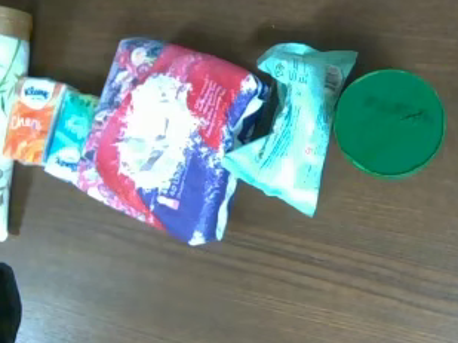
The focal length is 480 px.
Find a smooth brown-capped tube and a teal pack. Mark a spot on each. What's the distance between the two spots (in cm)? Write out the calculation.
Smooth brown-capped tube: at (6, 21), depth ≈ 43.0 cm
Teal pack: at (279, 162), depth ≈ 34.8 cm
Difference in the image plane ≈ 26.8 cm
Depth difference = 43.0 − 34.8 = 8.2 cm
Total distance = √(difference in the image plane² + depth difference²) = √(26.8² + 8.2²) = 28.0 cm
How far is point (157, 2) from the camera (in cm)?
44.4
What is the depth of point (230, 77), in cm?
35.1
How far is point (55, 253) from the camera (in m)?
0.435
